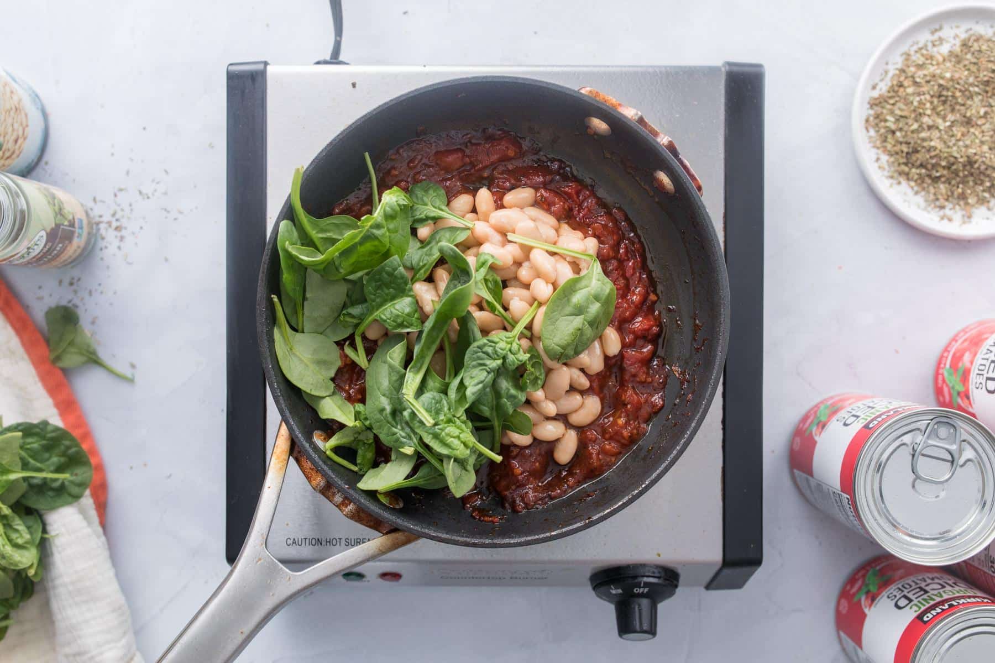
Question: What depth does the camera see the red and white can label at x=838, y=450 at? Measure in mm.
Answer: 603 mm

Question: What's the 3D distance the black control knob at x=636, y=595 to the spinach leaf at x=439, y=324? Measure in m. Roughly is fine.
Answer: 0.19 m

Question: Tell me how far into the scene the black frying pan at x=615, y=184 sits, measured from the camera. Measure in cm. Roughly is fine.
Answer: 59 cm

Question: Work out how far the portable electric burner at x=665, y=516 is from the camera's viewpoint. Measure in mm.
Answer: 591 mm

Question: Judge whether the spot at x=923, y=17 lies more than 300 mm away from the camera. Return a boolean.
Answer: true

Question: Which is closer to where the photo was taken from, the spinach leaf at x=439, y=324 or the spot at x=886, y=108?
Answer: the spinach leaf at x=439, y=324

